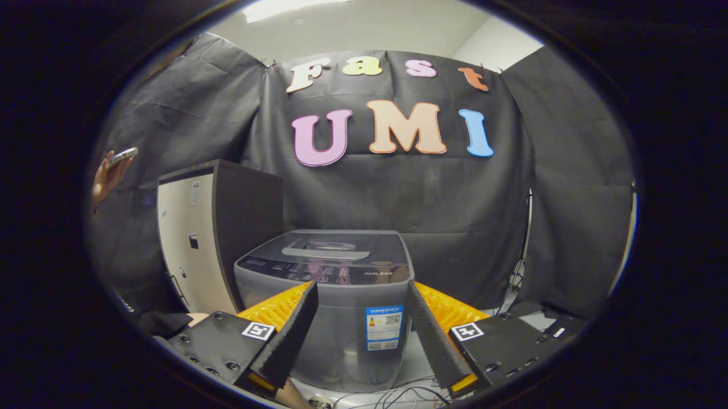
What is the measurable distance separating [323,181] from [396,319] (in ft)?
2.235

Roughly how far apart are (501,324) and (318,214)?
0.794 meters

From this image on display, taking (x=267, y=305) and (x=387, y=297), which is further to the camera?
(x=387, y=297)

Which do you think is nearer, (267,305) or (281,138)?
(267,305)

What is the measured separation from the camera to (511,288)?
0.887 metres

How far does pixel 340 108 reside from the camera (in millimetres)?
735

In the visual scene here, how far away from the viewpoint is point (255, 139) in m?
0.765

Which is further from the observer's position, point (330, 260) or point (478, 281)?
point (478, 281)

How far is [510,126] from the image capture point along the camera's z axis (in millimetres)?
705

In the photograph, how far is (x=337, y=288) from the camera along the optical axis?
271 millimetres

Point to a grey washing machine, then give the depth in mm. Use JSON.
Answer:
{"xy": [324, 295], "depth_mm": 268}

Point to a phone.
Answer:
[123,155]

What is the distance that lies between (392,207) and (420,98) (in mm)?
626

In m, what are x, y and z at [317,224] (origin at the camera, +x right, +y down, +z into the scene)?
(-0.223, 0.062, 0.802)

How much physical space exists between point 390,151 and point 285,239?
54.5 centimetres

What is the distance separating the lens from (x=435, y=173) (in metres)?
0.735

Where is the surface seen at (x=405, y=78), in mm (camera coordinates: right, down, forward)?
(193, -797, 715)

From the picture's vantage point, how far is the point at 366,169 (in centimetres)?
75.0

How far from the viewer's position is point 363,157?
0.745 m

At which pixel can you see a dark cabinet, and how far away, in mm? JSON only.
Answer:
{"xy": [216, 238], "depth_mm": 273}
